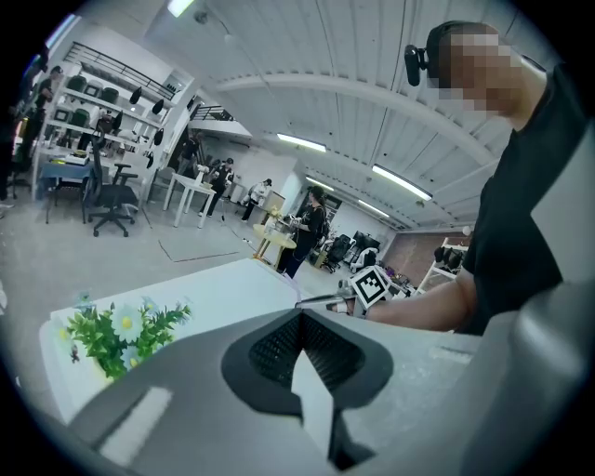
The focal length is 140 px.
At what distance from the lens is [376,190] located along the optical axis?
3.685m

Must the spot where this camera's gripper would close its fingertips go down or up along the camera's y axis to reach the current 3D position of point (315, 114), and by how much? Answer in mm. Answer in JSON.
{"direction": "up", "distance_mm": 2348}

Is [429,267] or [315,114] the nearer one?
[315,114]

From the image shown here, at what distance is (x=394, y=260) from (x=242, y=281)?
17.250 feet

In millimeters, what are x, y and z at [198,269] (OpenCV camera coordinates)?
(-1193, 345, 1446)

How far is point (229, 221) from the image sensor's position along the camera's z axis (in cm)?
345.5

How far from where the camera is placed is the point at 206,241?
208.4cm

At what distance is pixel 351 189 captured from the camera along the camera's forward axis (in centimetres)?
446.8

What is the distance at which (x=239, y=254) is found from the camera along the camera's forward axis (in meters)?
2.296

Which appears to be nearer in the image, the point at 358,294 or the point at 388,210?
the point at 358,294

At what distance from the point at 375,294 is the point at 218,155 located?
262.44 inches

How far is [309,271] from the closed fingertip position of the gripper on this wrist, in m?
3.238

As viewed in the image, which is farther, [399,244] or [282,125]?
[399,244]

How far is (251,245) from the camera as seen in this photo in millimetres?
2834

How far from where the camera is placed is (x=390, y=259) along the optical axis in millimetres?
4560

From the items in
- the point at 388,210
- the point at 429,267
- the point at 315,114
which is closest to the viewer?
the point at 315,114

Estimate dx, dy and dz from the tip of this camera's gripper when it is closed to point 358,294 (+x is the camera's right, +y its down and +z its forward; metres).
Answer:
(0.116, 0.060, 0.162)

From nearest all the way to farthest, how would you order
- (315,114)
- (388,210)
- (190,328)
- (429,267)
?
(190,328) → (315,114) → (429,267) → (388,210)

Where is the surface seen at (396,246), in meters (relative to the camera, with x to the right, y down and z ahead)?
(3.528, 0.243, 4.507)

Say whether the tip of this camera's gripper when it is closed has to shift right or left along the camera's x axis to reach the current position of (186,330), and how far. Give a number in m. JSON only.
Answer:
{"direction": "left", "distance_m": 0.259}

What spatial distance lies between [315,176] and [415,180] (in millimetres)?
3185

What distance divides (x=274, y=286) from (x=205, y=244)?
76.63 inches

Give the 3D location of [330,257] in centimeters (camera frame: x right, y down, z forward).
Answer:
(86.0, 49.1, 378.0)

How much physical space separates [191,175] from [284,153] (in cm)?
365.0

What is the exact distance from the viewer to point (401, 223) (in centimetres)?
426.5

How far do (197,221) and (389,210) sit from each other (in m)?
5.443

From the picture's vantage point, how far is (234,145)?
4583 millimetres
